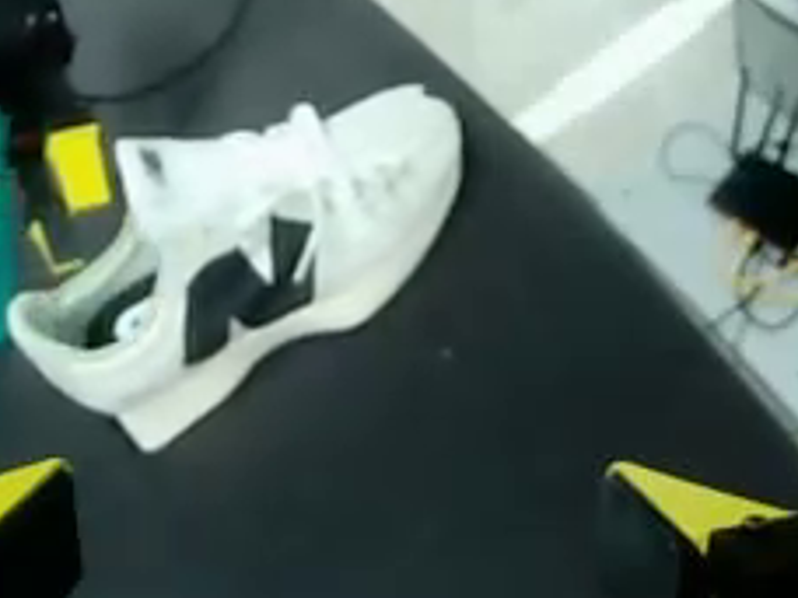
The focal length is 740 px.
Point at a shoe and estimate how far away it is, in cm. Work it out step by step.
Pixel: (274, 236)
Opposite edges: (31, 363), (448, 105)
Apparent span = √((448 - 31)² + (363 - 105)²) = 490 px
Physical span ≈ 28.2 cm
Depth = focal length · physical span / apparent span = 740 · 28.2 / 490 = 42.6 cm
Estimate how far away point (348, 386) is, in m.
0.411
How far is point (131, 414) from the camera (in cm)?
42.9
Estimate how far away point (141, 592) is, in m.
0.381
